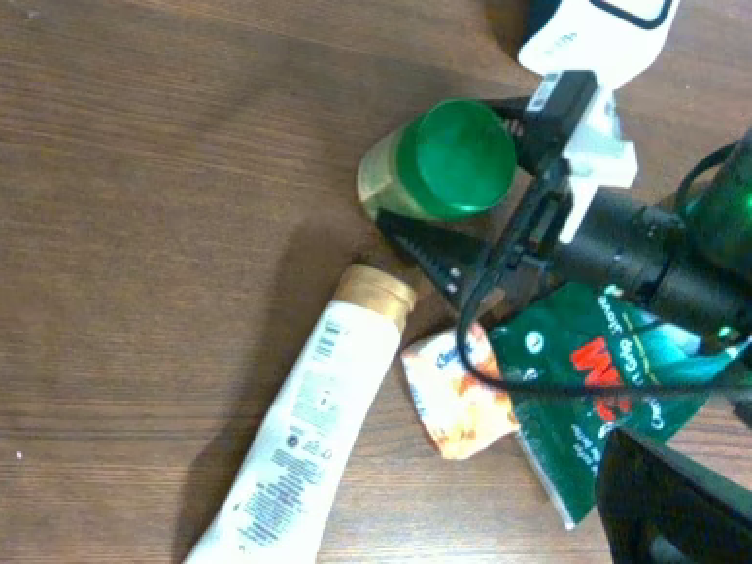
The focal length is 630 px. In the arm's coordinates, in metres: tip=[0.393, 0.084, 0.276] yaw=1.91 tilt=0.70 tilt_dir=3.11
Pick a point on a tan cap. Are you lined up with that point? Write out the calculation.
Tan cap: pixel (374, 290)
Where the gripper would land if lowered vertically: (142, 393)
Gap right in the image ≈ 0.127 m
Gap up in the image ≈ 0.061 m
Image right, in the arm's axes = (cos(yaw), sin(yaw)) = (cos(1.91), sin(1.91)) = (-0.333, 0.943)
Image up, in the arm's axes = (-sin(yaw), cos(yaw)) = (-0.943, -0.333)
Move = gap right × image right + gap up × image up = 0.127 × (-0.333, 0.943) + 0.061 × (-0.943, -0.333) = (-0.100, 0.099) m
New position = tip + move = (0.393, 0.084) + (-0.100, 0.099) = (0.293, 0.183) m
Length of the move = √((-0.100)² + 0.099²) = 0.141 m
Lined up (within 0.02 m)? 0.141 ≥ 0.02, so no
